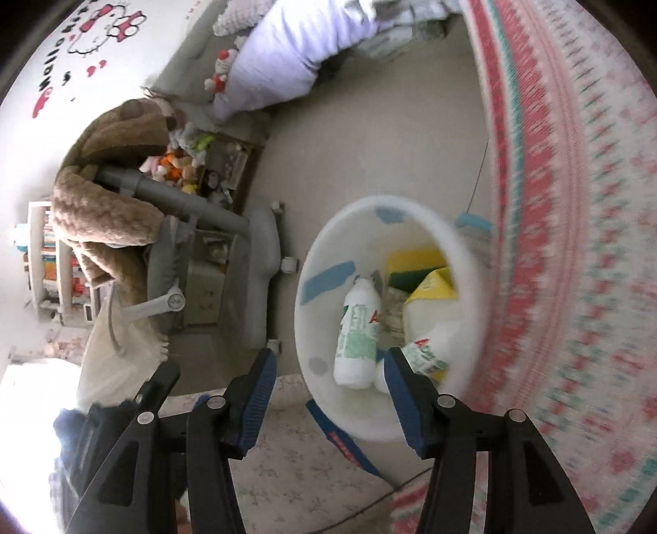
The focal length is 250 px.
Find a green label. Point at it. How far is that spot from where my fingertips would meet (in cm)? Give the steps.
Where the fingertips would meet: at (332, 358), depth ≈ 12.9 cm
Green label: at (357, 328), depth ≈ 24.2 cm
Forward = object depth − fingertip depth = 24.2 − 12.9 = 11.3 cm
Right of the fingertips ≈ 2.6 cm
Down from the fingertips ≈ 0.3 cm
Straight-line distance = √(forward² + right² + down²) = √(11.3² + 2.6² + 0.3²) = 11.6 cm
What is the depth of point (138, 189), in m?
0.650
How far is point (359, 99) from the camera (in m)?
0.672
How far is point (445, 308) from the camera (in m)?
0.201
